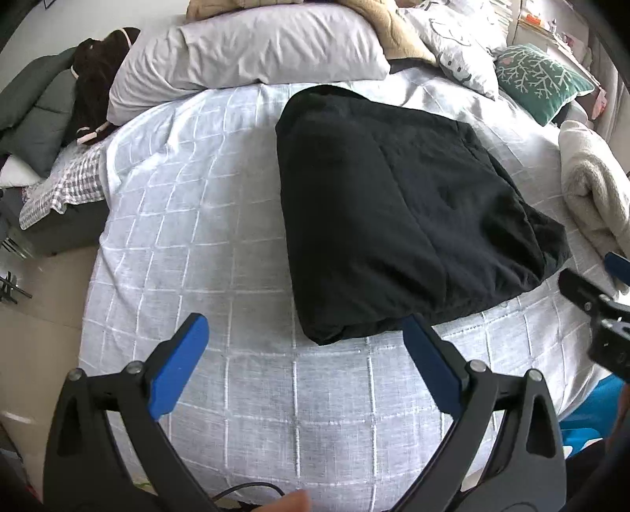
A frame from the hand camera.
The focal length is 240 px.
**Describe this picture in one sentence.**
Dark gripper jaws with blue pads reach over a bed with a pale checked cover, on which a black piece of fabric lies near pillows and a green patterned cushion.

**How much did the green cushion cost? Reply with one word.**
Unknown

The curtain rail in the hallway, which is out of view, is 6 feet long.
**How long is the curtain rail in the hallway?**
The curtain rail in the hallway is 6 feet long.

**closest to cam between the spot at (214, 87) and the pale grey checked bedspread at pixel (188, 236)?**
The pale grey checked bedspread at pixel (188, 236)

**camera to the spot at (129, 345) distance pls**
23.8 cm

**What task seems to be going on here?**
A gripper seems to be folding or arranging a piece of black fabric on a bed.

